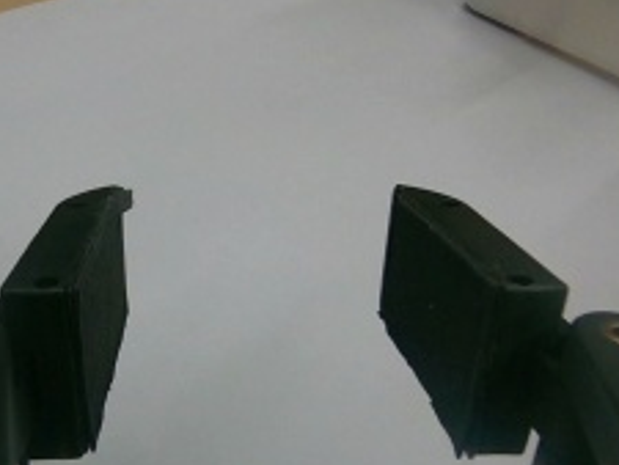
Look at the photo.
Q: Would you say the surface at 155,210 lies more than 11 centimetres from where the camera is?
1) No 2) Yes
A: 2
